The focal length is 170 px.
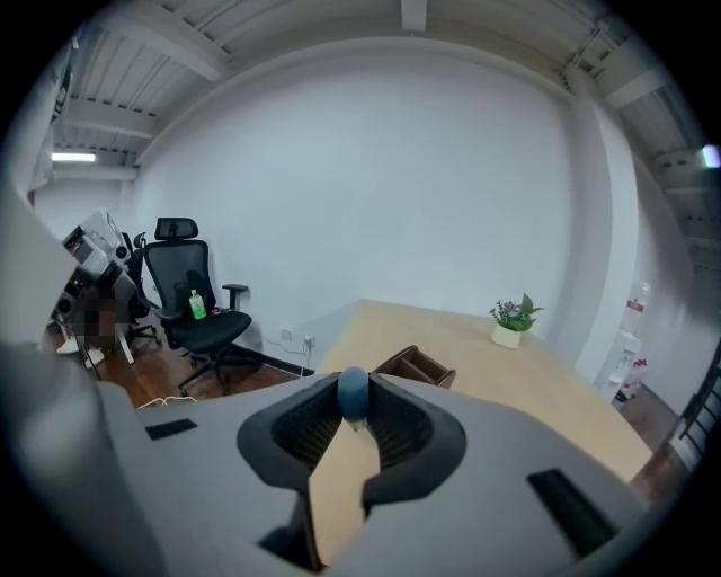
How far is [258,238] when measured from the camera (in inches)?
39.48

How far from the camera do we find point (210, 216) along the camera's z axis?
1.031m

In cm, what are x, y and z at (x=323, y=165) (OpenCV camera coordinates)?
(-19.0, -69.8, 82.9)

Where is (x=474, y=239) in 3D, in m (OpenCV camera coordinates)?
(0.637, -0.268, 0.803)

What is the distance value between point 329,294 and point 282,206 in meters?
0.612

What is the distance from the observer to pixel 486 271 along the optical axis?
83.0 cm

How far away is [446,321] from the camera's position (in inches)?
30.16

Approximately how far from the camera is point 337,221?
901 millimetres

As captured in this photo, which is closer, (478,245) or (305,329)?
(478,245)

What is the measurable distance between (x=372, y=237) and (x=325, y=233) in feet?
0.879

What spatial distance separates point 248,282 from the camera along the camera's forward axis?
1101mm

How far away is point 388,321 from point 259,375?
1164 mm

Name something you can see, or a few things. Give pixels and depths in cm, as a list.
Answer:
- utility knife (353,391): 9.6 cm
- small potted plant (512,319): 52.5 cm

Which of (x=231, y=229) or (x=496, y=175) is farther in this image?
(x=231, y=229)

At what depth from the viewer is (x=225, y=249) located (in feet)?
3.510

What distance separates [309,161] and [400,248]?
0.729 m

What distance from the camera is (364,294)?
0.983m

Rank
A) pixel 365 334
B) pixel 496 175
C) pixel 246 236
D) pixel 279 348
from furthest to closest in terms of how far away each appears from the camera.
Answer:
pixel 279 348, pixel 246 236, pixel 496 175, pixel 365 334
